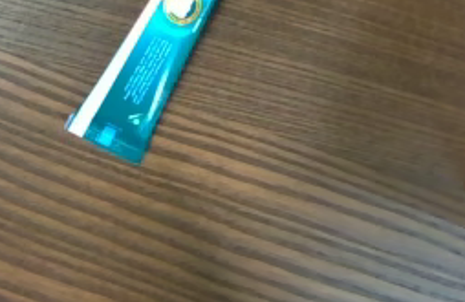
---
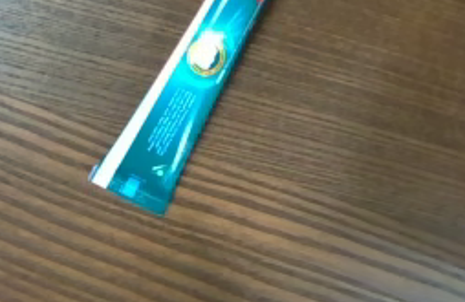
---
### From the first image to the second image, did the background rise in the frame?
No

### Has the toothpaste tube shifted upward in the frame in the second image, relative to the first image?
No

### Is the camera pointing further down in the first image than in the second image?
Yes

